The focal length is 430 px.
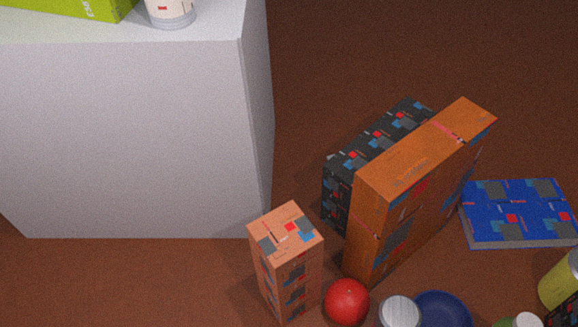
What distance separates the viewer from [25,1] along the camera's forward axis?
478mm

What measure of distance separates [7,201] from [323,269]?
523 millimetres

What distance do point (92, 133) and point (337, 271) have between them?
0.433m

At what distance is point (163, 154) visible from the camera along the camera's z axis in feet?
1.918

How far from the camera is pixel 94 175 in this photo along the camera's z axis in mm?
624

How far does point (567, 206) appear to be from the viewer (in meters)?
0.746

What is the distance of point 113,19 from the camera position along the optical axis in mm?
459

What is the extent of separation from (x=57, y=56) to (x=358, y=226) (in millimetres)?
409

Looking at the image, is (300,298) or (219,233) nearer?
(300,298)

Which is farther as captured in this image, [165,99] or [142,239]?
[142,239]

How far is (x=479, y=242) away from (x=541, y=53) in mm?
611

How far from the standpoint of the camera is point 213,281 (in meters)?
0.713

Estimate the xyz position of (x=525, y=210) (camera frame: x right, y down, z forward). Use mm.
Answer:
(411, 82, 743)

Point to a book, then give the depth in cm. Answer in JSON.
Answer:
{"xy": [516, 214], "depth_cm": 73.9}

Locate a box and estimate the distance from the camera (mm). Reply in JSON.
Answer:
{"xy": [287, 261], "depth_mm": 502}

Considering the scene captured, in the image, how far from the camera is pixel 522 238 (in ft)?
2.331

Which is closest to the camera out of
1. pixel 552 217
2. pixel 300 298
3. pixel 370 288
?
pixel 300 298

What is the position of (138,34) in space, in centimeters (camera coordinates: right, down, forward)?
(-15.8, -13.6, 45.0)

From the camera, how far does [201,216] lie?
709 millimetres
